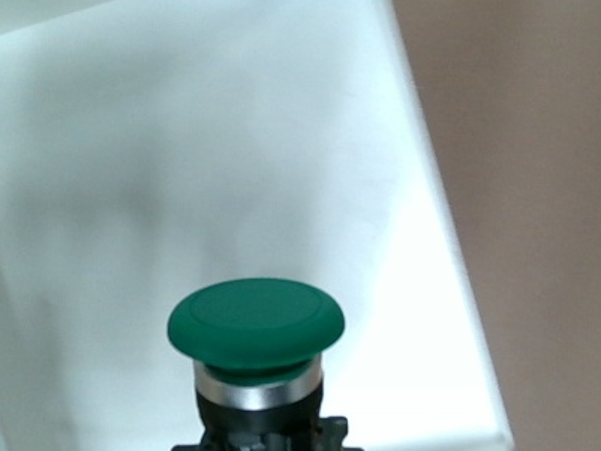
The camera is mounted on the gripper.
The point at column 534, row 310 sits 33.9 centimeters from the camera.
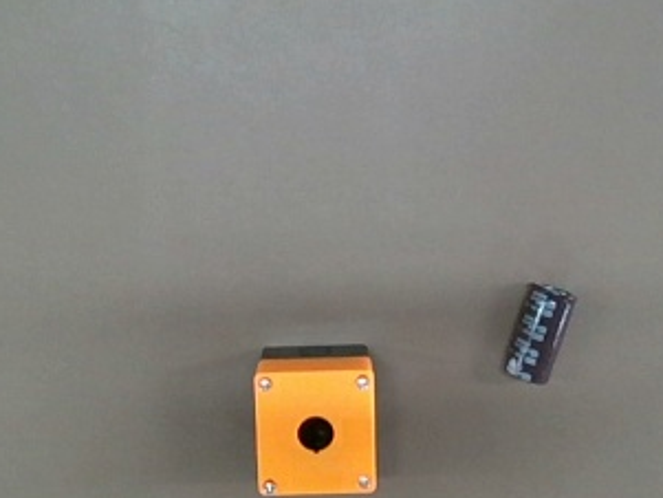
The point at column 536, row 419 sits 58.0 centimeters from the camera.
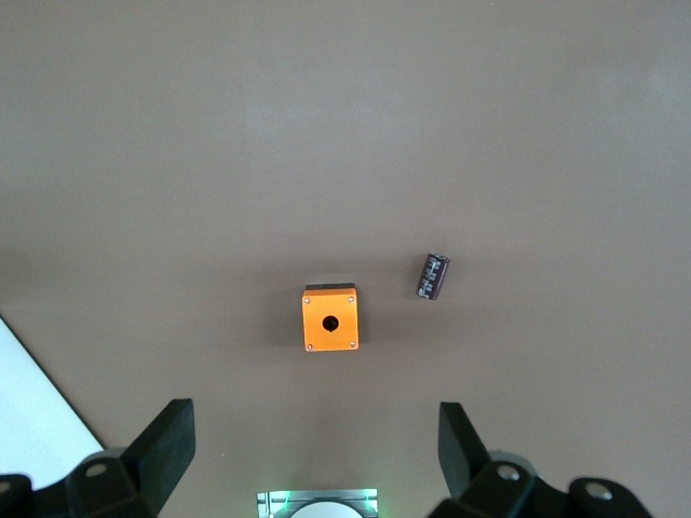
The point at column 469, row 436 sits 12.2 centimeters from the camera.
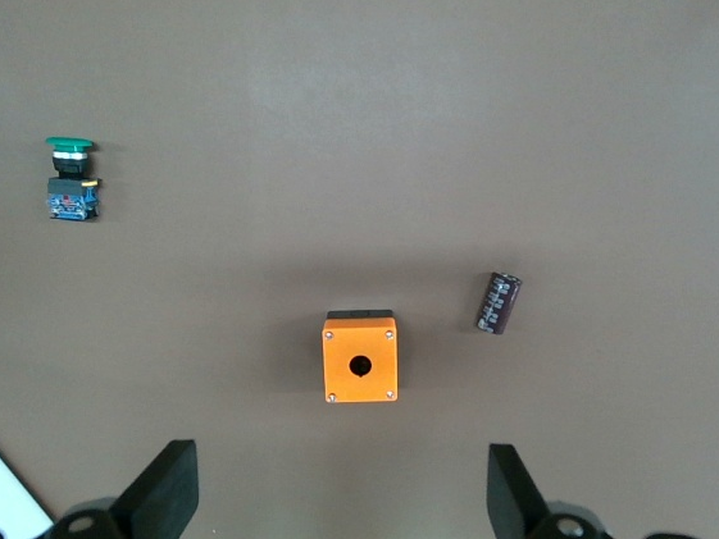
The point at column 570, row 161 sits 50.1 centimeters from the camera.
